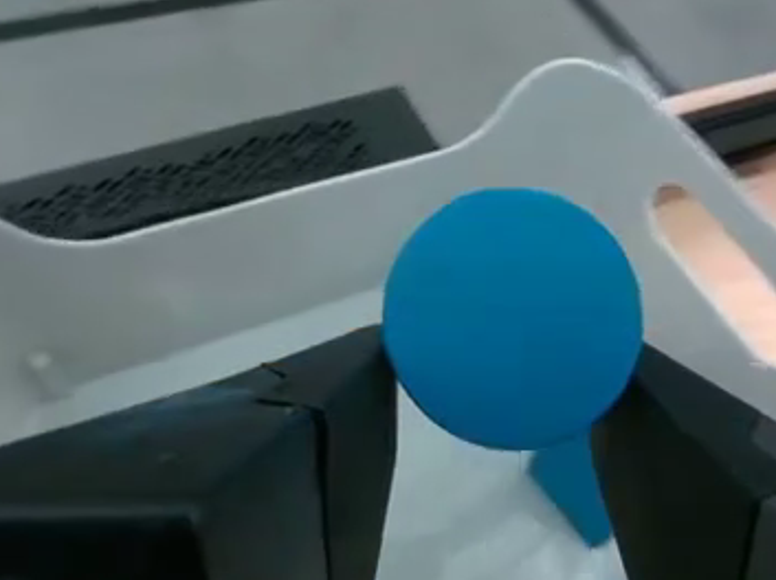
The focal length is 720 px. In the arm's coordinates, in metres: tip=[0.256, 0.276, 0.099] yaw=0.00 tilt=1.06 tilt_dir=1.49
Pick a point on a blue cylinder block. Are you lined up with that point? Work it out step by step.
Blue cylinder block: at (515, 310)
Spot straight below the gripper: (488, 362)
Error right in the picture ≈ -0.003 m
Error up in the picture ≈ -0.010 m (measured in the arm's xy plane; from this camera angle, the point appears above the landing spot)
Picture right, in the arm's axes = (cos(yaw), sin(yaw)) = (cos(0.00), sin(0.00)) = (1.000, 0.000)
Picture up, in the arm's axes = (-sin(yaw), cos(yaw)) = (0.000, 1.000)
Move = error right × picture right + error up × picture up = -0.003 × (1.000, 0.000) + (-0.010) × (0.000, 1.000) = (-0.003, -0.010) m
New position = tip + move = (0.256, 0.276) + (-0.003, -0.010) = (0.253, 0.266) m
Distance to move = √((-0.003)² + (-0.010)²) = 0.010 m
Lined up (within 0.02 m)? 0.010 < 0.02, so yes
